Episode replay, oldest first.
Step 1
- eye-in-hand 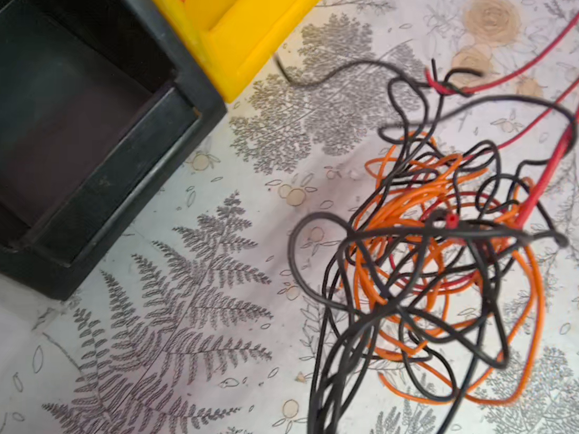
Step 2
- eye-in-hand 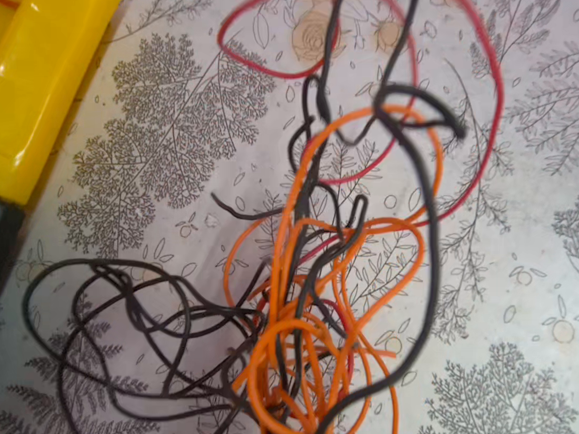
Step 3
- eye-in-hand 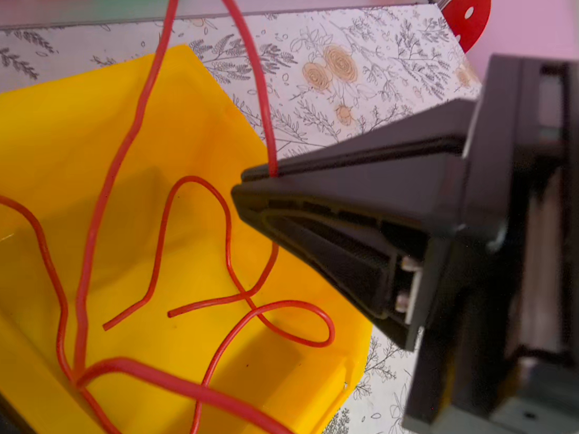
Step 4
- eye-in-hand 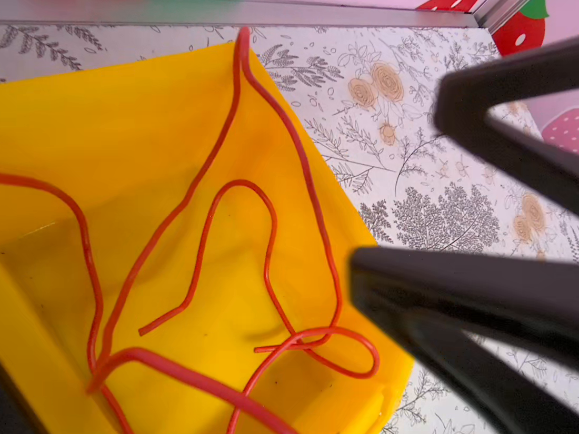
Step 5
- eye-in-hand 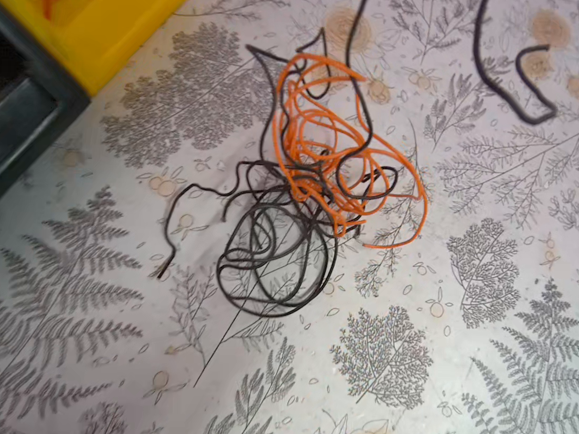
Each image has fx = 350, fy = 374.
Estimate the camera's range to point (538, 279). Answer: about 22.8 cm
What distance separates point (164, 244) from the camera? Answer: about 22.3 cm
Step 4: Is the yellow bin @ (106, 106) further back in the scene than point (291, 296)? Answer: no
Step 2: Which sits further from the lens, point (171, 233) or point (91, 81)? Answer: point (91, 81)
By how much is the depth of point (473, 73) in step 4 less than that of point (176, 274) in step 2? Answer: 8.4 cm
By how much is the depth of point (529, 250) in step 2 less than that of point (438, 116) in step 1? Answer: 7.3 cm
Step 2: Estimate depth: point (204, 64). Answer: about 20.5 cm
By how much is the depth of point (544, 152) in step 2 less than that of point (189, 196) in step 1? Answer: 5.3 cm
